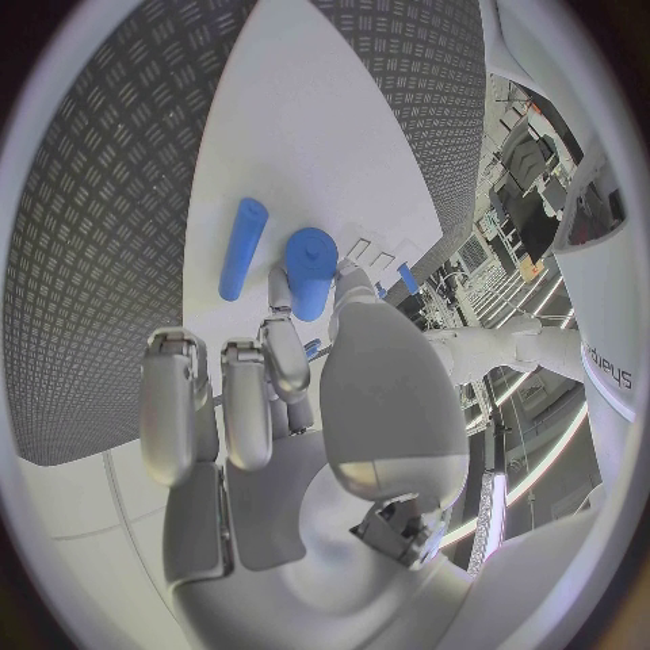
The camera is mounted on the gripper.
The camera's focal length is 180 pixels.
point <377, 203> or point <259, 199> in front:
point <259, 199>
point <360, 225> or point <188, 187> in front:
point <188, 187>
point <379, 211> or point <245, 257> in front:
point <245, 257>
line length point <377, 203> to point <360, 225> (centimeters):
2
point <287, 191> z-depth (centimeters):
9
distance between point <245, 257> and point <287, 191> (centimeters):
4
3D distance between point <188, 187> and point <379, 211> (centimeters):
14
